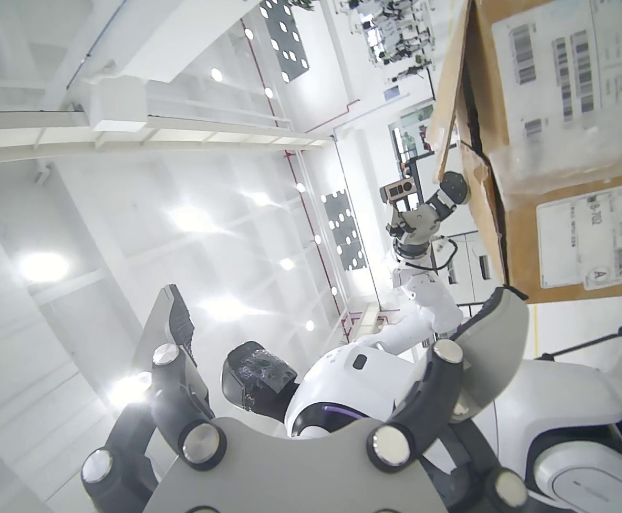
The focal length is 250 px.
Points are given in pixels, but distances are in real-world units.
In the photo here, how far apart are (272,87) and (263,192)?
2.76 m

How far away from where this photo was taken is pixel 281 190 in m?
6.25

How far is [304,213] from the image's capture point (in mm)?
6750

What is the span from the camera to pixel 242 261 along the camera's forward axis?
5.20 metres

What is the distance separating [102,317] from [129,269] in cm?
75.5

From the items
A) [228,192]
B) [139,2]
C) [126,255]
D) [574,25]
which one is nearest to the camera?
[574,25]

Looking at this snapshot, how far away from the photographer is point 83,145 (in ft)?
11.42

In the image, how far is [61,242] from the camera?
3.34m

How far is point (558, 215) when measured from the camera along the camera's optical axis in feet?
0.58

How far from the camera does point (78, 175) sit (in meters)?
3.47

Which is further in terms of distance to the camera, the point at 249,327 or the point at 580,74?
the point at 249,327

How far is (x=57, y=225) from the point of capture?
130.71 inches

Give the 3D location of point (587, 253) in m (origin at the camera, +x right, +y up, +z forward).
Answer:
(0.206, 0.002, 0.185)

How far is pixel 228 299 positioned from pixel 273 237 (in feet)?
5.69

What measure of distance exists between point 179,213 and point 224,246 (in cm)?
99.8

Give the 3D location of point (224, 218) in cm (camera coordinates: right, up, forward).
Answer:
(-169.6, 70.9, 503.9)

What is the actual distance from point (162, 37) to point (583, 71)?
13.148ft

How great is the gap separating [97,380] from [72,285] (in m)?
1.35

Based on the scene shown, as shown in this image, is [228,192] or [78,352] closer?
[78,352]

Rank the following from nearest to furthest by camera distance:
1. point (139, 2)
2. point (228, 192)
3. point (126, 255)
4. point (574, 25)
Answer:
1. point (574, 25)
2. point (139, 2)
3. point (126, 255)
4. point (228, 192)

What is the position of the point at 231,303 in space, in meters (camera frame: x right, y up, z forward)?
(-1.491, -0.949, 4.916)

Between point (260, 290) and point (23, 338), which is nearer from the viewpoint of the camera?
point (23, 338)

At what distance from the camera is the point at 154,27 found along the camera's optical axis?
8.632 feet
